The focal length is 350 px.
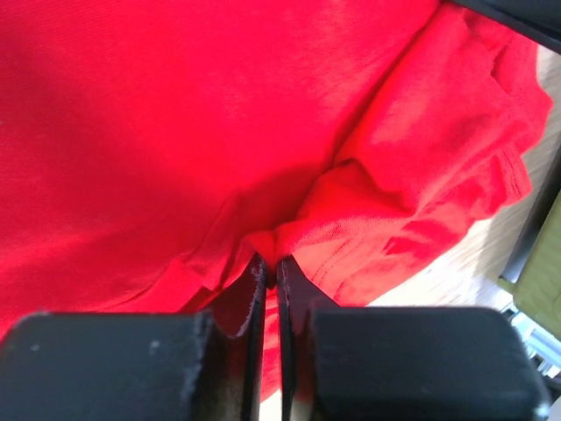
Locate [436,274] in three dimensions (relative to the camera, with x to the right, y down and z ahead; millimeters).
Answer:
(142, 57, 314)

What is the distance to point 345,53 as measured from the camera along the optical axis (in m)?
0.134

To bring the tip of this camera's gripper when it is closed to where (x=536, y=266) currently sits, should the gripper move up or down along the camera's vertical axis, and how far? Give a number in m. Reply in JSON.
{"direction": "down", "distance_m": 0.041}

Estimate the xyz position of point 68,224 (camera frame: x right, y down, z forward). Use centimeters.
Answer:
(-6.9, 0.4, 11.0)

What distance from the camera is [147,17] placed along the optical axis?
9.4 cm

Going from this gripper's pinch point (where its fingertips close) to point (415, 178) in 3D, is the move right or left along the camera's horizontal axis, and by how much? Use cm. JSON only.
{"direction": "right", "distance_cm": 6.7}

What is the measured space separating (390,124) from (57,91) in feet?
0.412

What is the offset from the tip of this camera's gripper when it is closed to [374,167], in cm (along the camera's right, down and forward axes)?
(4.5, -3.9, 0.6)

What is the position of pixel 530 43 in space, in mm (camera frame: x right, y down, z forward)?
(142, -96, 194)

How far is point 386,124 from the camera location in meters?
0.152

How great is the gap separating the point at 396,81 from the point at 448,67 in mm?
31

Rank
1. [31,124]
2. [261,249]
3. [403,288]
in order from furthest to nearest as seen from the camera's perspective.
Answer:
1. [403,288]
2. [261,249]
3. [31,124]

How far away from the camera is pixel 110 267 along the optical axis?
12.3 cm

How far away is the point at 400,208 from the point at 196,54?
112mm

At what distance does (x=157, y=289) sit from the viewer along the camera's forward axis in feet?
0.457

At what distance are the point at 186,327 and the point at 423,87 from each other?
15.9cm

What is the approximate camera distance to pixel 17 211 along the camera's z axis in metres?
0.101

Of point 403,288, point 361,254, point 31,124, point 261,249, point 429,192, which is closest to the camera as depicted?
point 31,124

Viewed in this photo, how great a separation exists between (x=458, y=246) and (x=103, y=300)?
0.952 feet

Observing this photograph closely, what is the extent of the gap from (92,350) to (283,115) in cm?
11.5

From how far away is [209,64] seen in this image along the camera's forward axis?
10.9 centimetres

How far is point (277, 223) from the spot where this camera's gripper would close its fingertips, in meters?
0.016

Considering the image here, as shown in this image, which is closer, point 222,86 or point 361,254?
point 222,86

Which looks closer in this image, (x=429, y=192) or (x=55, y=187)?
(x=55, y=187)

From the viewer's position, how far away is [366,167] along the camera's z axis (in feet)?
0.508

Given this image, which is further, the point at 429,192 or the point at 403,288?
the point at 403,288

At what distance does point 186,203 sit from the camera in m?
0.128
